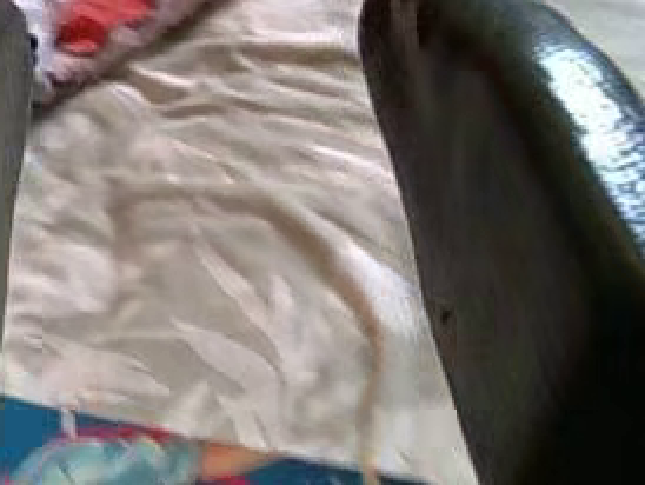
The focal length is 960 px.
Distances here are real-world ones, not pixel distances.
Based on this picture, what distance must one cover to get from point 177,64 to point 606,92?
47.9 cm

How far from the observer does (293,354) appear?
0.406 metres

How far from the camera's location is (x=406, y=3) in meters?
0.087

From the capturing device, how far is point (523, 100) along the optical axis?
69 mm

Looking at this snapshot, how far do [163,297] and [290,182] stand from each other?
93 mm

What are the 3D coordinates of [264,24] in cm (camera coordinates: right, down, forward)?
(-3.6, -13.0, 55.5)

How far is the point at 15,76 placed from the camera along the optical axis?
3.41 inches

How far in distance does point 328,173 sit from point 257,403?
5.48 inches

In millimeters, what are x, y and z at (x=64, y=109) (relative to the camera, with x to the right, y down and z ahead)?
(-142, -72, 494)

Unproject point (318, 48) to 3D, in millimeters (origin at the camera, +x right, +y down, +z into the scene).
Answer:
(-4, -113, 544)

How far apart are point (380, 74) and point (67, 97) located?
1.415 ft

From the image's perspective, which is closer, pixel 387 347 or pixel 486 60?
pixel 486 60

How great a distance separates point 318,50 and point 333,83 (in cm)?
2.9

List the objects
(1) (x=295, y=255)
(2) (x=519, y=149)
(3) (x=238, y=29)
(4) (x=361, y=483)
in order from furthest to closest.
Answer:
1. (3) (x=238, y=29)
2. (1) (x=295, y=255)
3. (4) (x=361, y=483)
4. (2) (x=519, y=149)

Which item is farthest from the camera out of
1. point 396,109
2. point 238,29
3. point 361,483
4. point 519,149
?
point 238,29

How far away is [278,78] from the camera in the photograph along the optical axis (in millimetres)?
524

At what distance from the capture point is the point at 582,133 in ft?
0.219

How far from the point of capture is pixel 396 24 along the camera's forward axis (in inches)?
3.55

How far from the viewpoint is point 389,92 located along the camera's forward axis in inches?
3.70

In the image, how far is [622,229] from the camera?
0.065 meters

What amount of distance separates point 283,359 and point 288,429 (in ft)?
0.111

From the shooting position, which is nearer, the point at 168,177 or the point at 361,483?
the point at 361,483

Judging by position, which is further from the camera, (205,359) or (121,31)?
(121,31)
